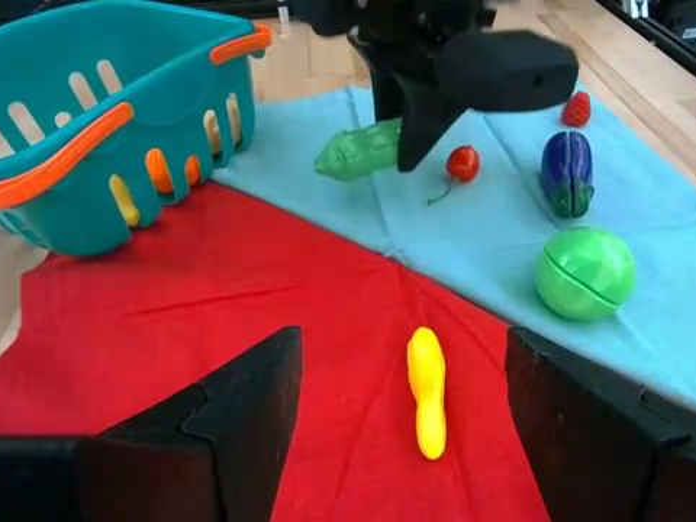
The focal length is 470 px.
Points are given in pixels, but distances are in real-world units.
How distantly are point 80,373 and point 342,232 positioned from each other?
0.547 ft

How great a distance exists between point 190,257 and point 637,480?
11.07 inches

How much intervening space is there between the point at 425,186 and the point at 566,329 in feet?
0.482

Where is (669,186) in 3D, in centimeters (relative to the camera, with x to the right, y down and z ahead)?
(22.9, -5.3, 32.5)

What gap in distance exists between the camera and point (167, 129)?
0.293 m

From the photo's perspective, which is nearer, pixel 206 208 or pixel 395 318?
pixel 395 318

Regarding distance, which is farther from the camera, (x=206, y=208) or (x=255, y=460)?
(x=206, y=208)

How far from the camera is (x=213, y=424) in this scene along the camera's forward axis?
0.204 feet

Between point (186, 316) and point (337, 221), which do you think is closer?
point (186, 316)

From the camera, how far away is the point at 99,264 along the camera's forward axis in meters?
0.300

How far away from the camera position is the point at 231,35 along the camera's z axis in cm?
31.4

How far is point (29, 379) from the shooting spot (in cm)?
23.8

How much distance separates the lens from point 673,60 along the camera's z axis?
48.8 centimetres

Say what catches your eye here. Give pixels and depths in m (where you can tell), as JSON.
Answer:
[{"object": "small red tomato", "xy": [461, 164], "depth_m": 0.334}, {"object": "red berry", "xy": [576, 108]}, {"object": "green apple", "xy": [585, 271], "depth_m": 0.229}, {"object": "purple eggplant", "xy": [566, 166], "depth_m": 0.308}]

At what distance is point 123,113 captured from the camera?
0.258m

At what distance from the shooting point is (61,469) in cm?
3.5

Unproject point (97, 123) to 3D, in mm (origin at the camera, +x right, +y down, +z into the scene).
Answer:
(-130, -71, 248)

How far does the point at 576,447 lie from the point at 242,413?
53 mm
